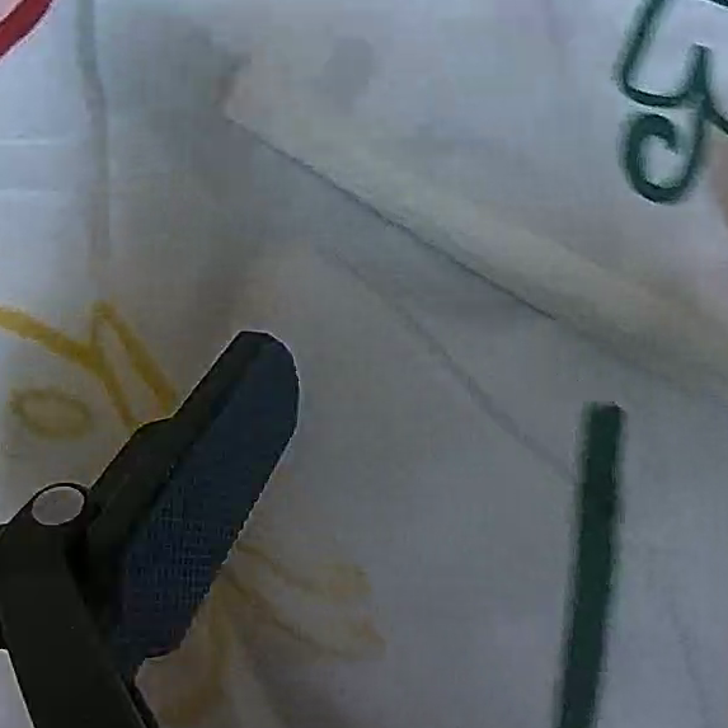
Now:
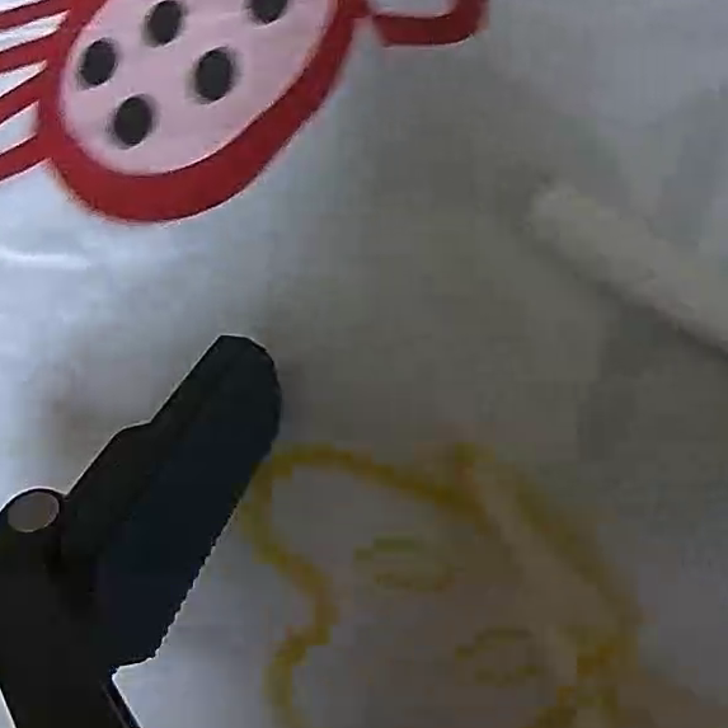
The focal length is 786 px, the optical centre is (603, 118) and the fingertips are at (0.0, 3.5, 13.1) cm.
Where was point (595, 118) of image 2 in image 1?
[248, 56]
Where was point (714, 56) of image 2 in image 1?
[359, 15]
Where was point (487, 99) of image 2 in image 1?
[162, 34]
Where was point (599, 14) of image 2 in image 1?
out of view
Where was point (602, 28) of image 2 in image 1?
out of view
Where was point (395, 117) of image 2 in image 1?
[87, 44]
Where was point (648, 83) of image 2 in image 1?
[297, 31]
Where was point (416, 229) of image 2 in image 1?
[91, 135]
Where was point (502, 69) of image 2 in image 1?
[179, 11]
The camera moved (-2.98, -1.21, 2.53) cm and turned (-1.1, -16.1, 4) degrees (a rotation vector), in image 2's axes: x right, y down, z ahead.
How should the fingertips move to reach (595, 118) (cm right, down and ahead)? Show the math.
Same point in image 1: (248, 56)
Lens distortion: too large to triangulate
Depth by eye ≈ 14.5 cm
Right of the camera = (x - centre x) · depth / focal length = (595 - 603) · 14.5 / 786 = -0.1 cm
Down from the camera = (y - centre y) · depth / focal length = (118 - 118) · 14.5 / 786 = 0.0 cm
Offset = (right, down, depth) - fingertips = (-0.1, 0.0, 14.5) - (0.0, 3.5, 13.1) = (-0.1, -3.5, 1.4) cm
Would the fingertips close on that exact spot? no
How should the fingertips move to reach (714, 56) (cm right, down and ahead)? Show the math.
Same point in image 1: (359, 15)
Lens distortion: too large to triangulate
Depth by eye ≈ 15.6 cm
Right of the camera = (x - centre x) · depth / focal length = (714 - 603) · 15.6 / 786 = 2.2 cm
Down from the camera = (y - centre y) · depth / focal length = (56 - 118) · 15.6 / 786 = -1.2 cm
Offset = (right, down, depth) - fingertips = (2.2, -1.2, 15.6) - (0.0, 3.5, 13.1) = (2.2, -4.7, 2.5) cm
Would the fingertips close on that exact spot? no
